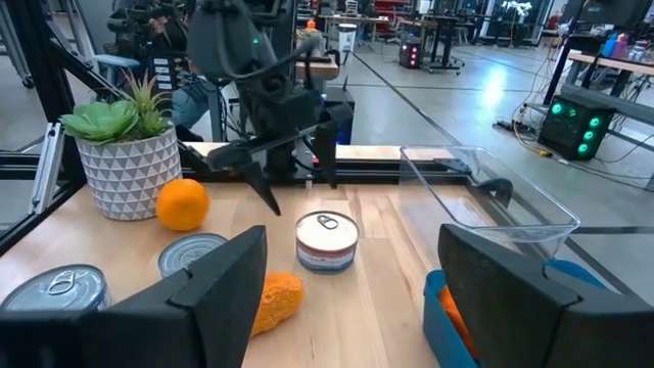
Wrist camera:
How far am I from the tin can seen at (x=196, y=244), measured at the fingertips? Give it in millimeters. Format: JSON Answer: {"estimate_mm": 361}
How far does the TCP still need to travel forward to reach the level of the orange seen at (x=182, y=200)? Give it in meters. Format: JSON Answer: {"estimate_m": 0.33}
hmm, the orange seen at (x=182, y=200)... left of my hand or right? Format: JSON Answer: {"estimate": "left"}
